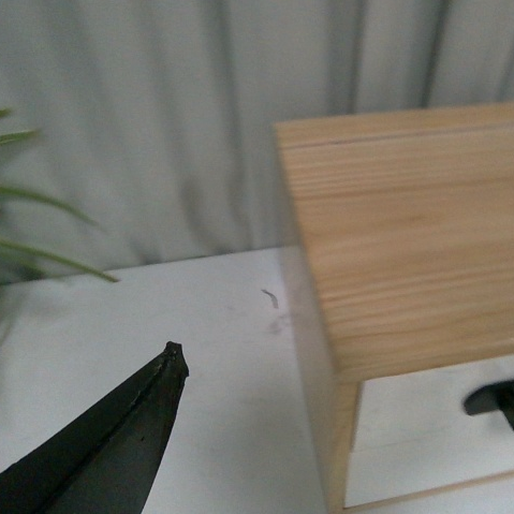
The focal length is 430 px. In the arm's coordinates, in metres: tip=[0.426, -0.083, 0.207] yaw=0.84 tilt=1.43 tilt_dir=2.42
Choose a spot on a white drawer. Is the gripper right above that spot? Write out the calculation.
White drawer: at (428, 427)
Going straight down, the gripper lands at: (336, 497)
Offset right in the image ≈ 0.059 m
Offset up in the image ≈ 0.069 m
Image right, in the arm's axes = (cos(yaw), sin(yaw)) = (cos(0.84), sin(0.84)) = (0.667, 0.745)
Image up, in the arm's axes = (-sin(yaw), cos(yaw)) = (-0.745, 0.667)
Move = offset right · image right + offset up · image up = 0.059 · (0.667, 0.745) + 0.069 · (-0.745, 0.667) = (-0.012, 0.090) m
Target = tip + move = (0.426, -0.083) + (-0.012, 0.090) = (0.414, 0.007) m
Distance to move = √((-0.012)² + 0.090²) = 0.091 m
Lined up (within 0.02 m)? 0.091 ≥ 0.02, so no
